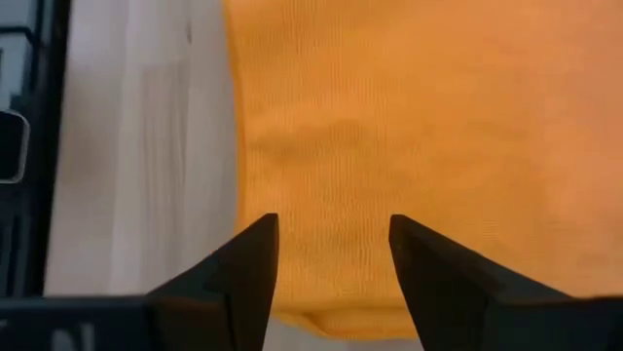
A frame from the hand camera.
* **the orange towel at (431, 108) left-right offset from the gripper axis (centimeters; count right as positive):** 5.2
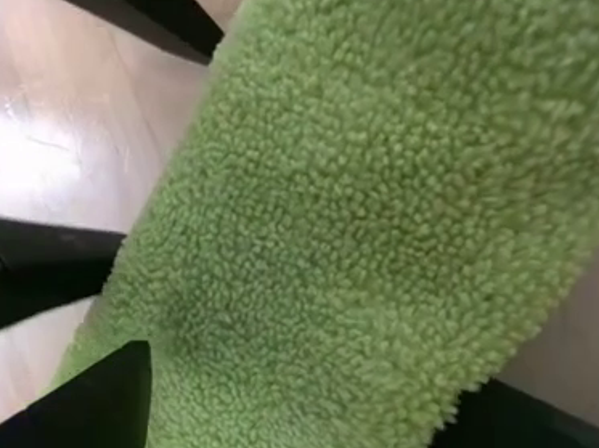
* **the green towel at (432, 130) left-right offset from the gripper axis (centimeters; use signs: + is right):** 1.9
